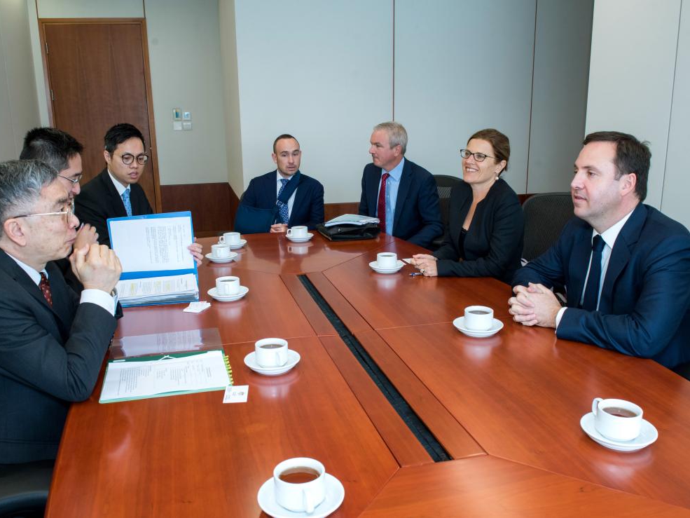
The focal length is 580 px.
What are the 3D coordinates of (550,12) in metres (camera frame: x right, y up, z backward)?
(1.86, 2.23, -5.32)

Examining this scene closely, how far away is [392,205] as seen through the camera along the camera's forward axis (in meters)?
4.08

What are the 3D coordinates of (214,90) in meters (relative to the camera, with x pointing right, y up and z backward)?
(-1.58, 2.04, -6.92)

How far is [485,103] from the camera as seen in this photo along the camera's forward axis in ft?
17.4

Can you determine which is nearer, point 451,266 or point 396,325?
point 396,325

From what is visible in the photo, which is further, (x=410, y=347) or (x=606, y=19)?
(x=606, y=19)

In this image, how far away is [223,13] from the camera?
572 cm

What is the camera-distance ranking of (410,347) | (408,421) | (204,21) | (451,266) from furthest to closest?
(204,21) > (451,266) > (410,347) > (408,421)

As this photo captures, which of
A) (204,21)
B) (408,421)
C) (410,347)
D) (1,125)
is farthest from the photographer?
(204,21)

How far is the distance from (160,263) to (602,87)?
2.87 meters

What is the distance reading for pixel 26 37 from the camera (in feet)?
20.0

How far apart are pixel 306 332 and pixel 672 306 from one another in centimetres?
114

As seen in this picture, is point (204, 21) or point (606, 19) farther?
point (204, 21)

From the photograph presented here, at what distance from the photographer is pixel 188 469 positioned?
45.7 inches

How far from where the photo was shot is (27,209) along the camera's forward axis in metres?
1.60

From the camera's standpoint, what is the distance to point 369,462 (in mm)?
1196

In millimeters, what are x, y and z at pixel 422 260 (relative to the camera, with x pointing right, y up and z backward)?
(350, -6, -2632)

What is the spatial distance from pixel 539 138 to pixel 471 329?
4174 millimetres

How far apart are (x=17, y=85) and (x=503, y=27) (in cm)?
459

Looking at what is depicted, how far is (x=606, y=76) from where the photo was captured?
3.59 m

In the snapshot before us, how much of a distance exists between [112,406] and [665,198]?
3.09 metres

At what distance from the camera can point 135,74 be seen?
6.68 meters

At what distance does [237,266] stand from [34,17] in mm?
5244
